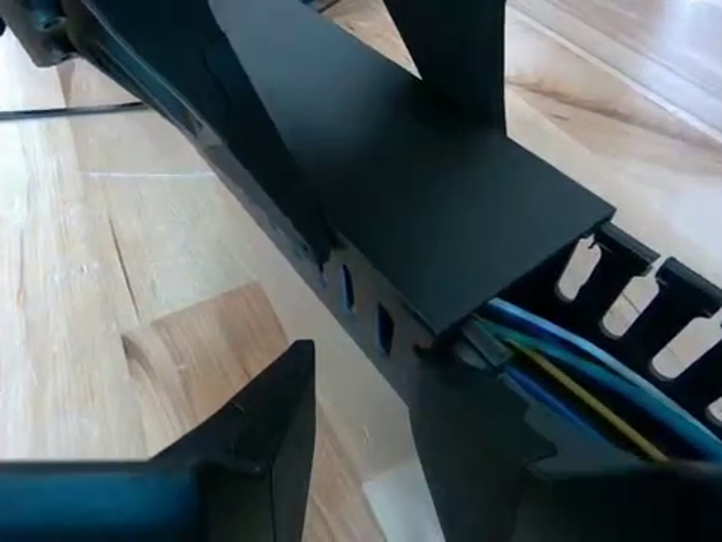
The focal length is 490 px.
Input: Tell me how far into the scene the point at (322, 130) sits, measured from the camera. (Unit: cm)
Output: Maybe 11.3 cm.
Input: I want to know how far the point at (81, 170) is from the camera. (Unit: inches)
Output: I'd estimate 7.6 in.
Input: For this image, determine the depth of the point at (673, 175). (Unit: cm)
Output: Somewhere near 19.1 cm.
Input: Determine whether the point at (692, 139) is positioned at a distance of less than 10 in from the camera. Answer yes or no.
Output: Yes
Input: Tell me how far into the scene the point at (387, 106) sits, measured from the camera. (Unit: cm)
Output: 11.7 cm.
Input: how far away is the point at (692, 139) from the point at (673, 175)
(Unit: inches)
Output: 1.0 in or so.
